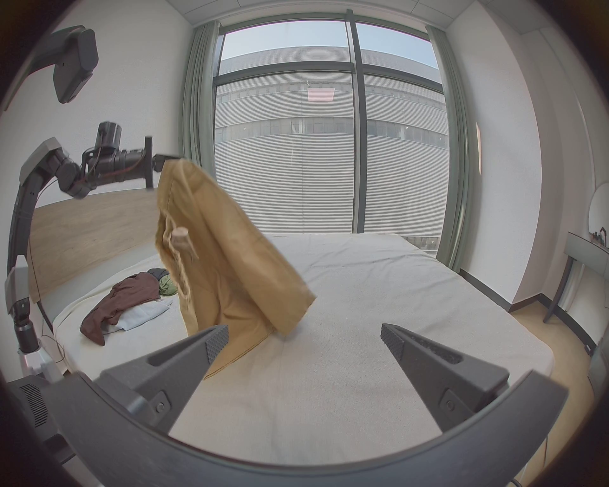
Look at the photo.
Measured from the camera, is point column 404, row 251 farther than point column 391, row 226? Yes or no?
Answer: no
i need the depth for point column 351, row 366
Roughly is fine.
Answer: 1 ft
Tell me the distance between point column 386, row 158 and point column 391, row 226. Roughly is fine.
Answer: 2 ft
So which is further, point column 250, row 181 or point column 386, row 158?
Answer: point column 250, row 181
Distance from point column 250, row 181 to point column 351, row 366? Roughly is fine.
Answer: 5 ft
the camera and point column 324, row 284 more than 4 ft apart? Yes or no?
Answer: no
